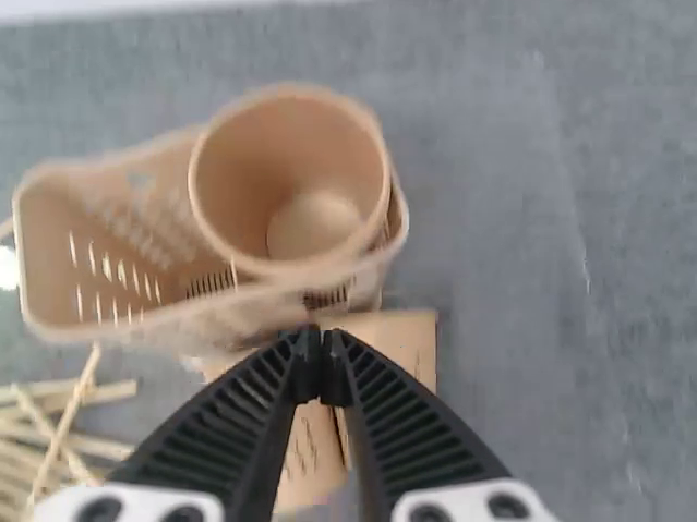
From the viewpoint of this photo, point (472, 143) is 0.36 m away.
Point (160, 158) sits 0.20 m from the camera.
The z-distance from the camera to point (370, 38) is 0.39 m.
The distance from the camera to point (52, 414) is 0.32 m.
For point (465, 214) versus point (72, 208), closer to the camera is point (72, 208).
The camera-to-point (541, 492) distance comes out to 0.31 m.
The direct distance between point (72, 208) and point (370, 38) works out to 0.27 m.
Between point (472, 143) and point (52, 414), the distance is 0.34 m.
